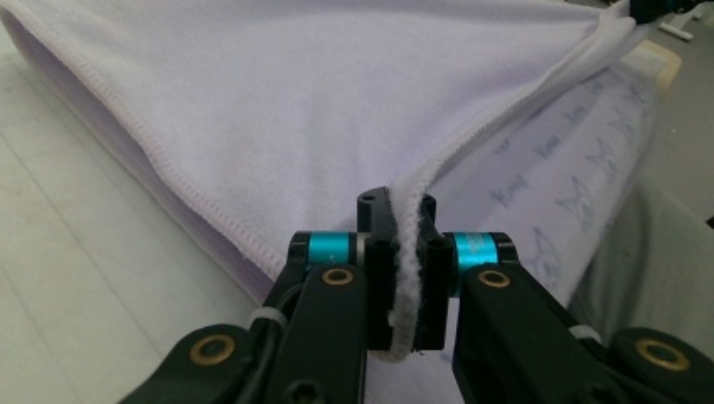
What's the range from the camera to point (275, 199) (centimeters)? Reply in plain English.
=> The camera sees point (275, 199) at a depth of 13.5 cm.
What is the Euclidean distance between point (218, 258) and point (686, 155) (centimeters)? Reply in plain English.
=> Straight-line distance, point (218, 258) to point (686, 155): 211.3 cm.
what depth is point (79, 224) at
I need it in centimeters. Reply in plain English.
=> In camera coordinates, point (79, 224) has a depth of 12.9 cm.
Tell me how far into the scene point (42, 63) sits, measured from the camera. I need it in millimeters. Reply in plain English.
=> The camera sees point (42, 63) at a depth of 165 mm.
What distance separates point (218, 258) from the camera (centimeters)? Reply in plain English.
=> In this image, the depth of point (218, 258) is roughly 11.9 cm.
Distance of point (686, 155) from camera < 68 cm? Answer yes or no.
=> no
